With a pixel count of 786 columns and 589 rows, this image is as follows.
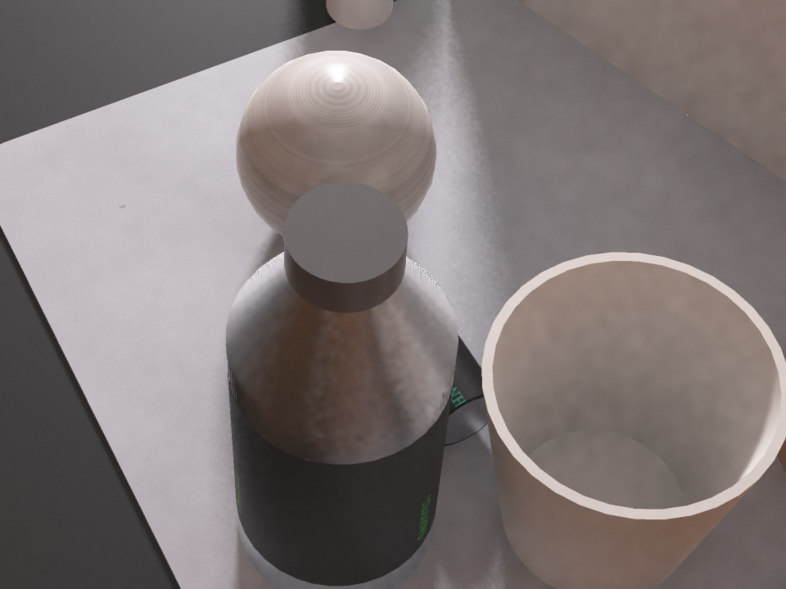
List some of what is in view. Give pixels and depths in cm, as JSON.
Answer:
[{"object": "bottle", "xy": [340, 397], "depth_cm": 44.7}, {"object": "cup", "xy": [626, 415], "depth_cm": 56.6}]

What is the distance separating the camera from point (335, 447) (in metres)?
0.457

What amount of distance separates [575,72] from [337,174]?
0.138 metres

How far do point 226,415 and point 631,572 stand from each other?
0.142 metres

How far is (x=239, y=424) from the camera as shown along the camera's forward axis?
0.480m

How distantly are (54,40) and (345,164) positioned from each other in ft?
0.520

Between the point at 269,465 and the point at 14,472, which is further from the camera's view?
the point at 14,472

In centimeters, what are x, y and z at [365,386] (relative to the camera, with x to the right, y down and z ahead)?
(-0.7, 2.3, 44.7)

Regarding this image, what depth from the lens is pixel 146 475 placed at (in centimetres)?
56.2

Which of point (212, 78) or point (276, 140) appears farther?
point (212, 78)

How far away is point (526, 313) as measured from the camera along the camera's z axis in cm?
51.4

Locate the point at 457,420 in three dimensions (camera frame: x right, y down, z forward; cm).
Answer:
(2.0, 4.0, 55.9)

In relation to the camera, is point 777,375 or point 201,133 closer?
point 777,375

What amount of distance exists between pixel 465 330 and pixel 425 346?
14.4cm

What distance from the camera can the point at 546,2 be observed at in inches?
26.35

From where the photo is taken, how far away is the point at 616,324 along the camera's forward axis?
0.537 metres

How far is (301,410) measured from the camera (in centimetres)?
45.1

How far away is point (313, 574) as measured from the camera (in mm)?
522
